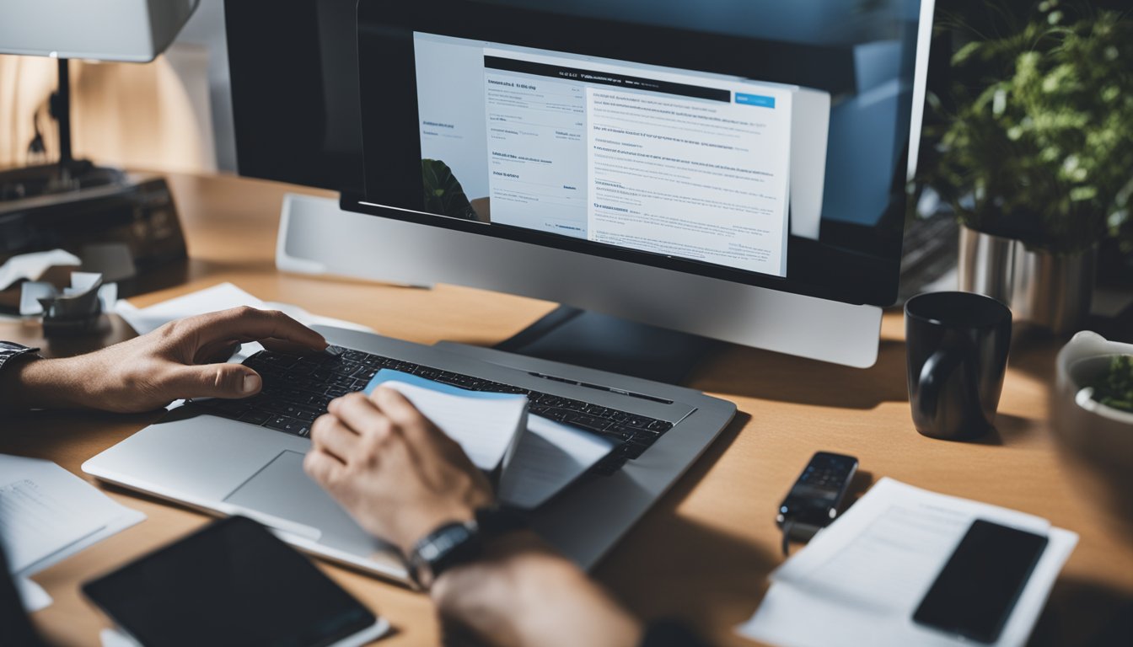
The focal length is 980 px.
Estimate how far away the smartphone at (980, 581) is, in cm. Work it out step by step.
Edges: (1008, 526), (950, 635)
Physical size across the view ≈ 9.0 cm
Size in pixels = √((1008 − 950)² + (635 − 526)²) = 123 px
Distance from the camera = focal length × physical size / size in pixels = 980 × 9.0 / 123 = 71.7 cm
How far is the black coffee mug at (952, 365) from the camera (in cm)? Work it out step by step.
Edges: (957, 291), (957, 441)
Physical size across the view ≈ 14.4 cm
Size in pixels = 441 − 291 = 150 px
Distance from the camera = focal length × physical size / size in pixels = 980 × 14.4 / 150 = 94.1 cm
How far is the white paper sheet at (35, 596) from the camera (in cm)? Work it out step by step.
Edges: (18, 578), (46, 608)
Physical size across the view ≈ 3.1 cm
Size in pixels = √((46 − 18)² + (608 − 578)²) = 41 px
Distance from the camera = focal length × physical size / size in pixels = 980 × 3.1 / 41 = 74.1 cm
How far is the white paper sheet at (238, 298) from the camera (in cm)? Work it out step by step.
Edges: (134, 330), (372, 328)
Physical size across the view ≈ 31.4 cm
Size in pixels = √((372 − 134)² + (330 − 328)²) = 238 px
Distance from the camera = focal length × physical size / size in pixels = 980 × 31.4 / 238 = 129.3 cm
